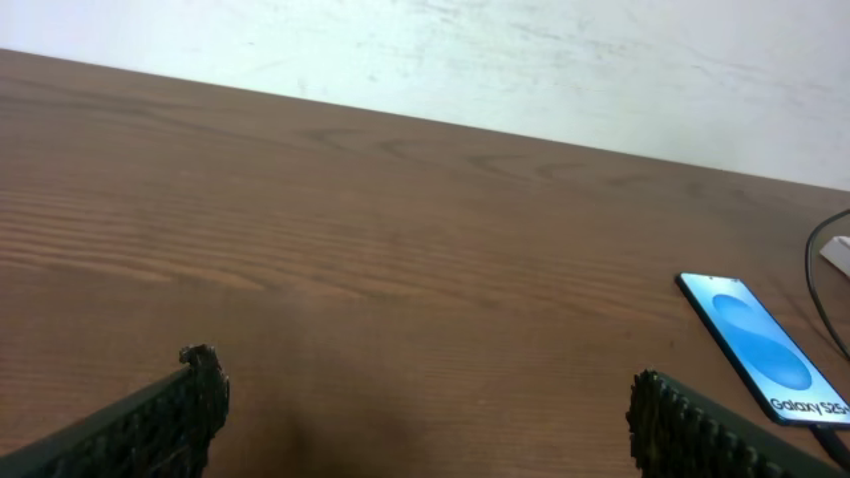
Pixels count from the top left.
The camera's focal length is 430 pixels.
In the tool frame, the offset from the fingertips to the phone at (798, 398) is 0.28 m right, 0.18 m down and 0.17 m forward.
